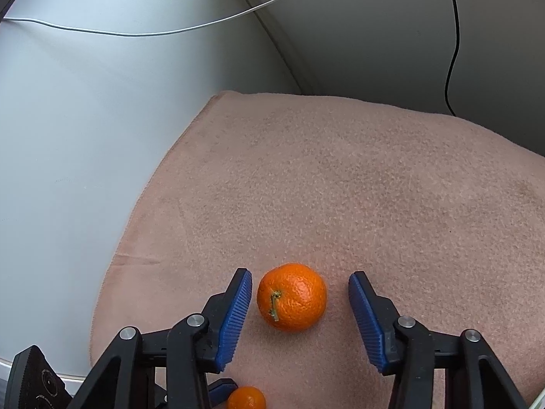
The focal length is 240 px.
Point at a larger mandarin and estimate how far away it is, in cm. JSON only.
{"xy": [292, 303], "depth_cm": 10.7}
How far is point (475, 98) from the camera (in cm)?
19.9
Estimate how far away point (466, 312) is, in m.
0.090
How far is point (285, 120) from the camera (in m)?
0.194
